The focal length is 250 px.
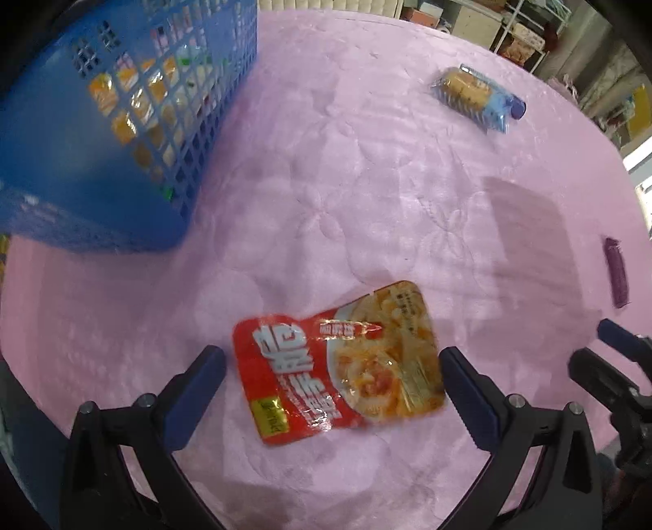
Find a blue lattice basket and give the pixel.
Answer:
[102, 142]

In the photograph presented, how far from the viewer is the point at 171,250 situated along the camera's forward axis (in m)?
0.13

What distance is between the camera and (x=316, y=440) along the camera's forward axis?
111 mm

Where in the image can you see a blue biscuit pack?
(476, 97)

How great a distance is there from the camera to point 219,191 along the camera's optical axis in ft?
0.48

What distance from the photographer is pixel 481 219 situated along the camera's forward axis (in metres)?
0.15

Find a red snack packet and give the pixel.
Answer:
(338, 359)

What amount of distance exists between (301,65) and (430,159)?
0.584 ft

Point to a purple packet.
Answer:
[616, 270]

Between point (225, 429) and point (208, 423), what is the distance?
0.034ft

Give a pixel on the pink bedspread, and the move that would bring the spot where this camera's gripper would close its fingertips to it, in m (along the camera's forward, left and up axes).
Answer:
(366, 183), offset (0.023, -0.024, 0.094)

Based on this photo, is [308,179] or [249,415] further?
[308,179]

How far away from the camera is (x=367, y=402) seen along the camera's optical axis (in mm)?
110

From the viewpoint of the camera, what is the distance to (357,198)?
0.15 meters

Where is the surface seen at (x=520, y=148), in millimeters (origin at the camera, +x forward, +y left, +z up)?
(177, -198, 131)

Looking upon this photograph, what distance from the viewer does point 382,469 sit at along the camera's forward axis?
4.25 inches

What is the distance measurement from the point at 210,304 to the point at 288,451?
9.2cm

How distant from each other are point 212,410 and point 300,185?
0.14 metres

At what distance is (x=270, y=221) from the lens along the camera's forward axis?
0.14m

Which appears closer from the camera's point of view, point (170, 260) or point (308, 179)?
point (170, 260)

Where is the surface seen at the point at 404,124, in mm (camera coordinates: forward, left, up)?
(174, -63, 126)
